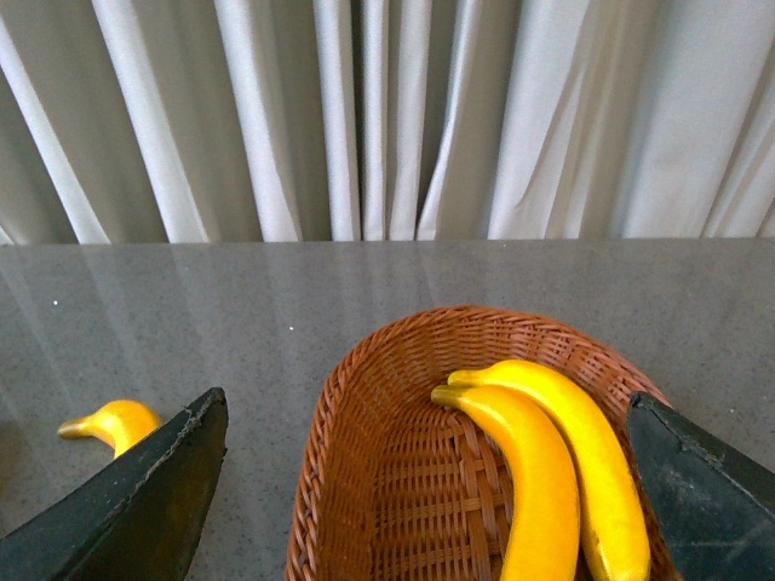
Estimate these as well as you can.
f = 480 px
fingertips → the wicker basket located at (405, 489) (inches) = 10.1
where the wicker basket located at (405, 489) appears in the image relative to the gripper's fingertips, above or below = below
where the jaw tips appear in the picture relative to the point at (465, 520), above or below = above
